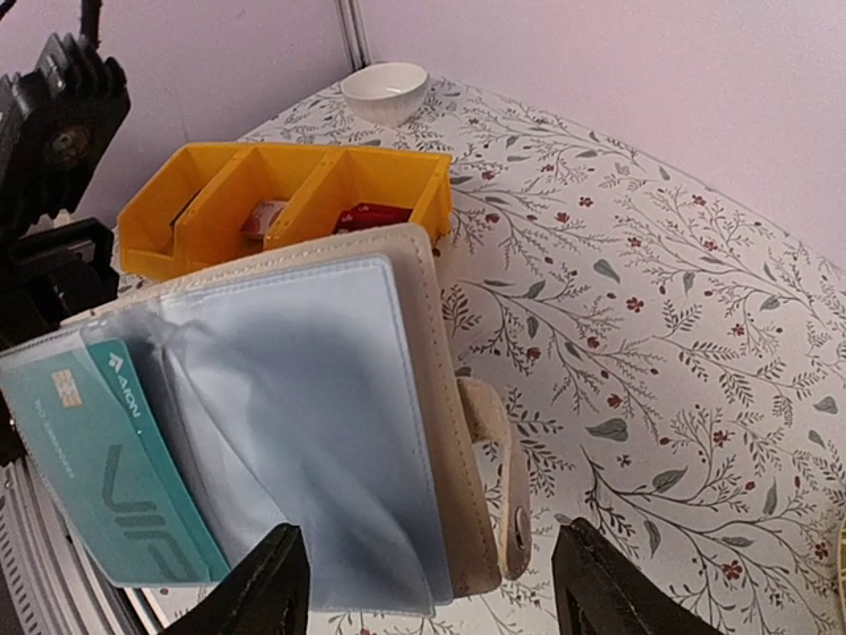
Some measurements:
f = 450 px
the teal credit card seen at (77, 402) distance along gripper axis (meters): 0.02
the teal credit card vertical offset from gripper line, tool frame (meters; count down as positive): -0.02
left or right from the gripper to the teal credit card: left
